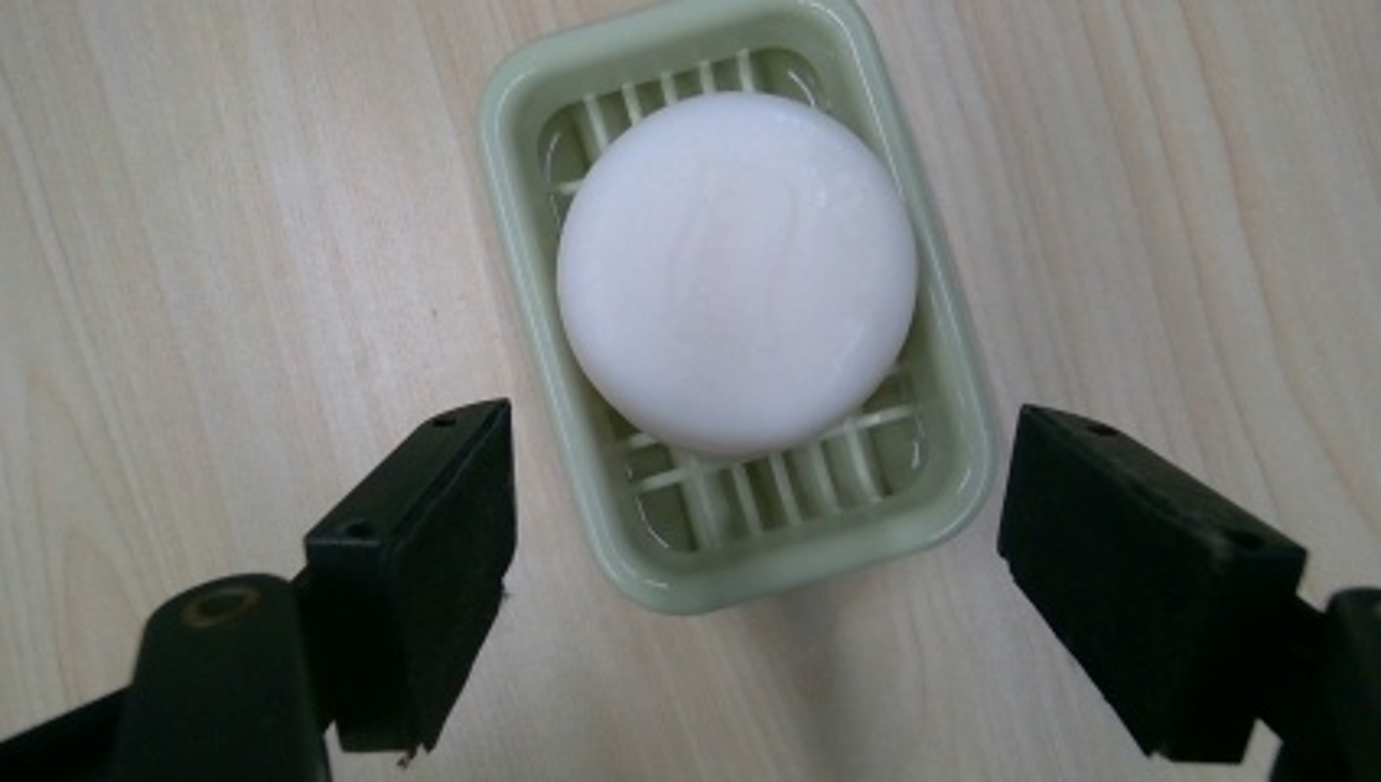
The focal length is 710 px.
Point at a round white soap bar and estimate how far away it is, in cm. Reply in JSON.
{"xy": [734, 272], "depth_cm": 12.2}
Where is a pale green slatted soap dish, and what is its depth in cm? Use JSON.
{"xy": [952, 441], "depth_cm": 14.2}
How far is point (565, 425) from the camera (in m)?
0.138
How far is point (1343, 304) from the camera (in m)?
0.169
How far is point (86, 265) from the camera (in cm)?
17.4
